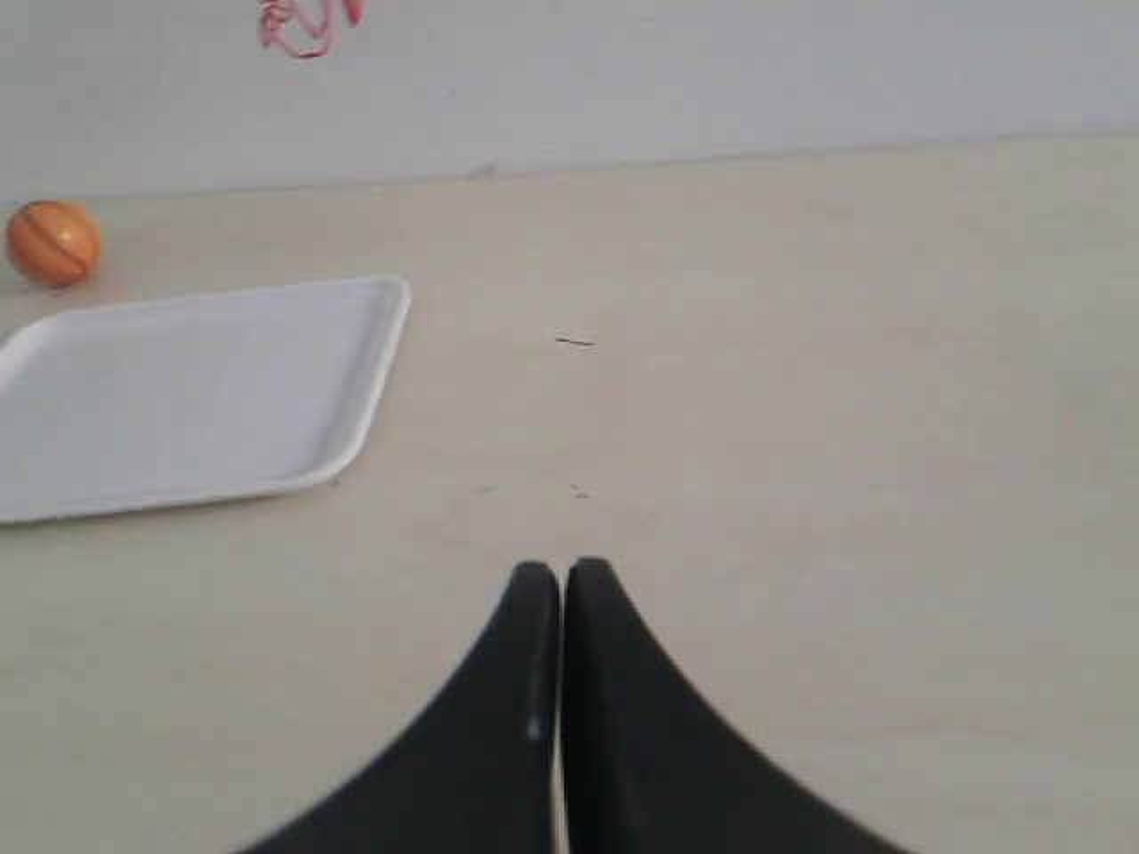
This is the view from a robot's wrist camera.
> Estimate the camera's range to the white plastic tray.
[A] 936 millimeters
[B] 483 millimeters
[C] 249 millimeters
[B] 483 millimeters
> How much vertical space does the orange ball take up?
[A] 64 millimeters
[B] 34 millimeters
[A] 64 millimeters
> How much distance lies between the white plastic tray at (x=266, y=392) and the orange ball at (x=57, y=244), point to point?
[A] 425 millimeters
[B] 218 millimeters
[B] 218 millimeters
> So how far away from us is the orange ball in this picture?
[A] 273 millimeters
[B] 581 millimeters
[B] 581 millimeters
